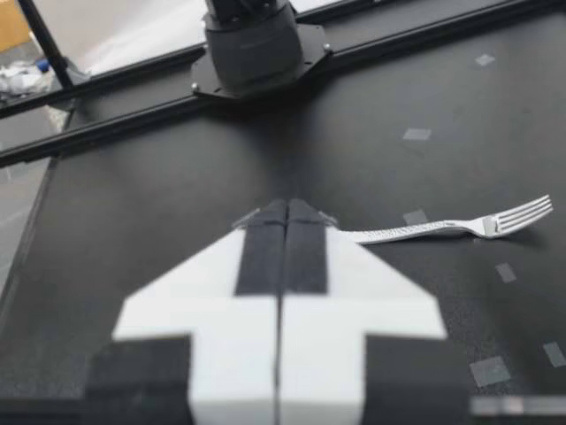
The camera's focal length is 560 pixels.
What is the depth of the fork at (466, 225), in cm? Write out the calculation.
Physical size ≈ 15.6 cm
Endpoints: (366, 244), (551, 211)
Size in pixels = √((551 − 366)² + (244 − 211)²) = 188 px
Depth = focal length × physical size / size in pixels = 560 × 15.6 / 188 = 46.5 cm
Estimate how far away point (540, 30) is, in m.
0.718
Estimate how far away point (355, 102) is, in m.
0.699
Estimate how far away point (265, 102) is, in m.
0.758
